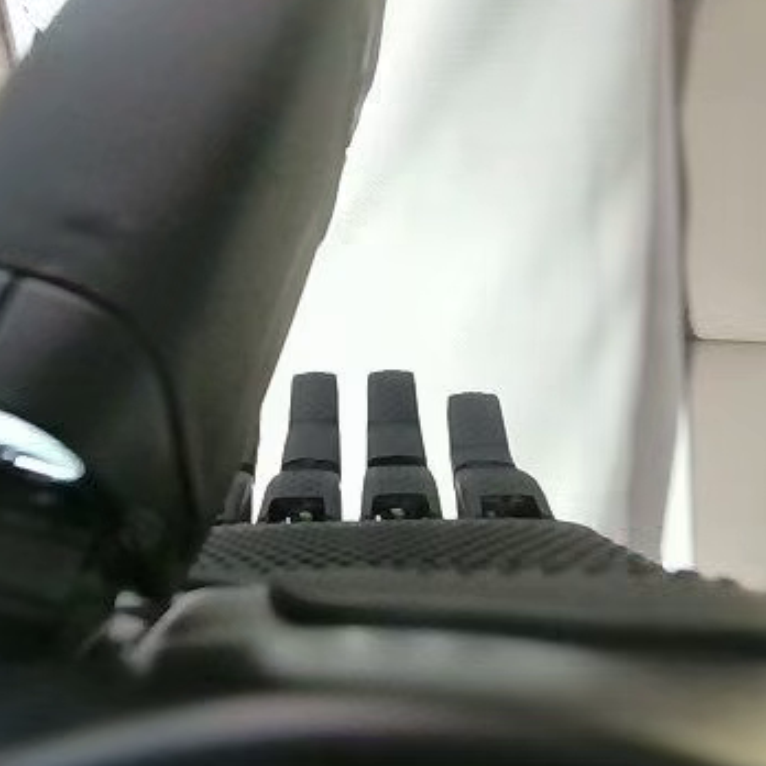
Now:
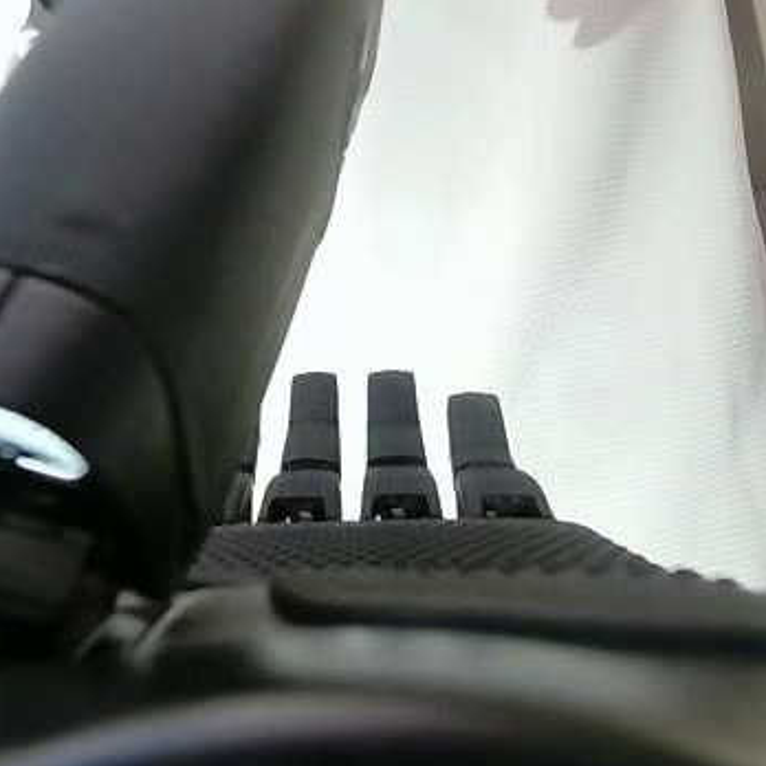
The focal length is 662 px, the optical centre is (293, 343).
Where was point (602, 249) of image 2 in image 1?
[508, 25]
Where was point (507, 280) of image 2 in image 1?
[425, 50]
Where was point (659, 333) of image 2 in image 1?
[546, 108]
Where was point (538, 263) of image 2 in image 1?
[452, 35]
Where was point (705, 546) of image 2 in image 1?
[554, 296]
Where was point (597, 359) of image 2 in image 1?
[489, 128]
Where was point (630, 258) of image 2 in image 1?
[532, 36]
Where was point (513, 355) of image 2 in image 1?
[422, 120]
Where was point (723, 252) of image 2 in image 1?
[618, 37]
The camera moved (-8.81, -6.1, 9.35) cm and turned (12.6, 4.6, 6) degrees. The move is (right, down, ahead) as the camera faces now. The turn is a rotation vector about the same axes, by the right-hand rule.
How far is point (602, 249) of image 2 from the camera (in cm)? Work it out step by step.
Match in image 1: (508, 25)
Lens distortion: small
Corrected for the turn = (508, 25) rotated by (-12.6, -4.6, -6) degrees = (413, 178)
Disparity in x = 413 − 602 = -189 px
Pixels from centre = 413 − 293 = 120 px
Depth = (focal length × move right − pixels from centre × move ahead) / disparity = (662 × (-8.81) − 120 × 9.35) / (-189) = (-5832.22 − 1122) / (-189) = -6954.22 / (-189) = 36.8 cm
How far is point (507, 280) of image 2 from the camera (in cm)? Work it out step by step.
Match in image 1: (425, 50)
Lens distortion: small
Corrected for the turn = (425, 50) rotated by (-12.6, -4.6, -6) degrees = (342, 205)
Disparity in x = 342 − 507 = -165 px
Pixels from centre = 342 − 293 = 49 px
Depth = (focal length × move right − pixels from centre × move ahead) / disparity = (662 × (-8.81) − 49 × 9.35) / (-165) = (-5832.22 − 458.15) / (-165) = -6290.37 / (-165) = 38.1 cm
